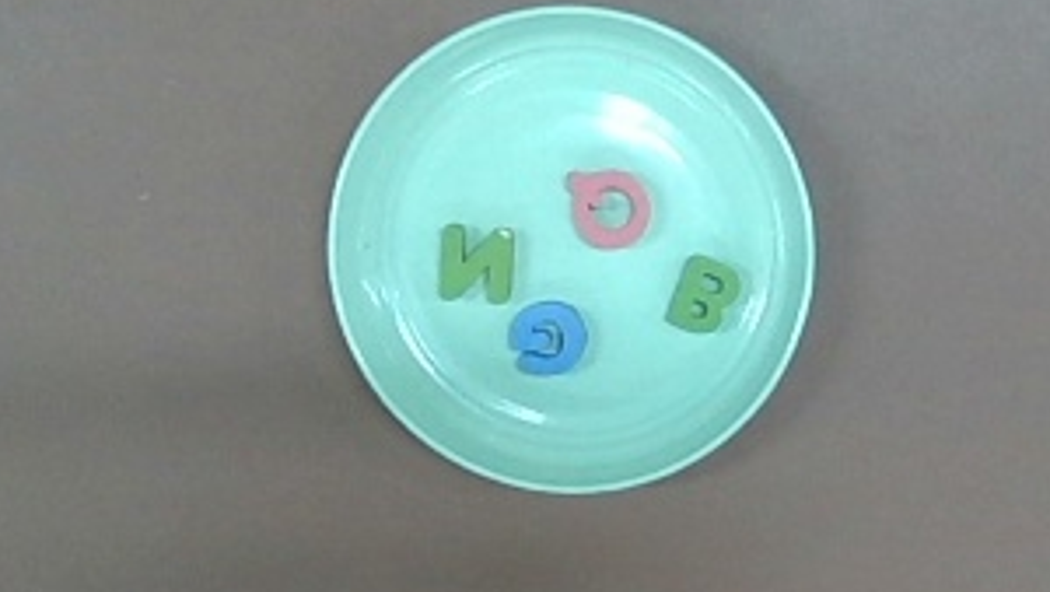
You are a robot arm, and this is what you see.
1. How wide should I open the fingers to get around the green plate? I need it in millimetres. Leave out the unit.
200
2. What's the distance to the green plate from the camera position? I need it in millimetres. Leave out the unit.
571
